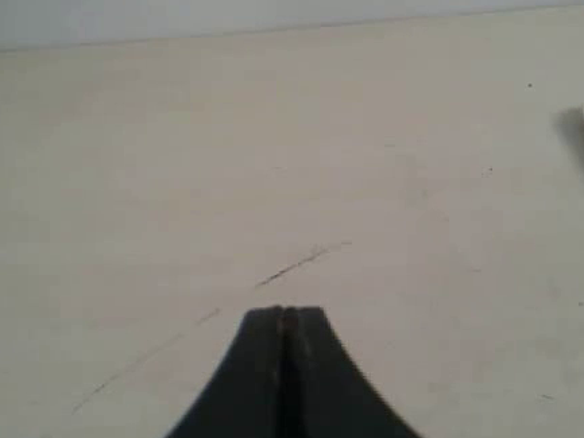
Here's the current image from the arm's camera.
Query: Compare the depth of the surface at (243, 270) and the surface at (266, 162). Which is farther?
Result: The surface at (266, 162) is further.
Query: Estimate the camera's range to the surface at (2, 341). Use centimeters.
Result: Close to 36.0 centimetres.
Query: camera to the surface at (100, 355) distance pls
Use centimeters.
Result: Roughly 34.9 centimetres from the viewpoint.
Query: The surface at (254, 57) is how far from the camera in centimeters?
Result: Maybe 62.4 centimetres.
Query: the depth at the surface at (503, 309) in centimeters?
Result: That's 35.7 centimetres.
Query: Give the depth of the surface at (138, 205) relative to the camera. Use centimeters.
Result: That's 44.9 centimetres.
